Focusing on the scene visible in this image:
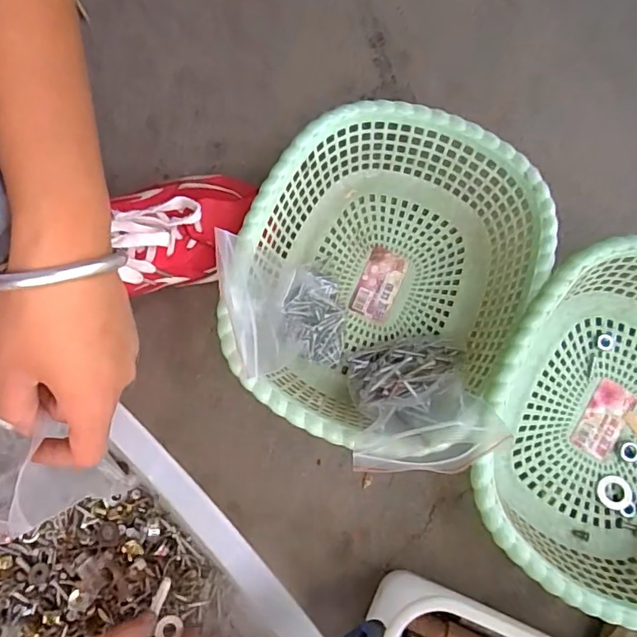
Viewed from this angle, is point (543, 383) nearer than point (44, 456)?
No

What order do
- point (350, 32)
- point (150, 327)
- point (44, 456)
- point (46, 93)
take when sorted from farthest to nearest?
1. point (350, 32)
2. point (150, 327)
3. point (44, 456)
4. point (46, 93)

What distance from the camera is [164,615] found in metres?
0.411

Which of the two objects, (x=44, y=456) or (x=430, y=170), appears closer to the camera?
(x=44, y=456)

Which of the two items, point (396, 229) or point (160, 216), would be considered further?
point (396, 229)

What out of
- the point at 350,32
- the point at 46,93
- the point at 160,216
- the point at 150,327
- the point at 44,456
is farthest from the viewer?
the point at 350,32

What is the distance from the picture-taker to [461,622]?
0.392 meters

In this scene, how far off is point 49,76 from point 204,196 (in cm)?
21.1

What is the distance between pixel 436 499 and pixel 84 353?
318 millimetres

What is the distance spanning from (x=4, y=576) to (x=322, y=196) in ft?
1.339

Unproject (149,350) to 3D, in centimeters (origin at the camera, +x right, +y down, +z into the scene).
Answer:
(-14.9, 2.8, 46.6)

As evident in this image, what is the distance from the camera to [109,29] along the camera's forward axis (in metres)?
0.535

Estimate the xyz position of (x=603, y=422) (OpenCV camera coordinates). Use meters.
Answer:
(0.242, 0.088, 0.448)

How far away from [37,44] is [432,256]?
1.116 ft

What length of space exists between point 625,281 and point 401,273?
0.603 ft

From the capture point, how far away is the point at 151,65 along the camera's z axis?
1.732 feet

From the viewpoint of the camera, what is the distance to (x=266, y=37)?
1.763ft

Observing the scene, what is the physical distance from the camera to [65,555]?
16.83 inches

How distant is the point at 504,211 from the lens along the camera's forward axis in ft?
1.480

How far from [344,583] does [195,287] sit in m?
0.279

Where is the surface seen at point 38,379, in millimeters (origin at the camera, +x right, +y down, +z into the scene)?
(-138, 30, 259)

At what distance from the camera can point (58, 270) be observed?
239 mm

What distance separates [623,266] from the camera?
42.1 centimetres
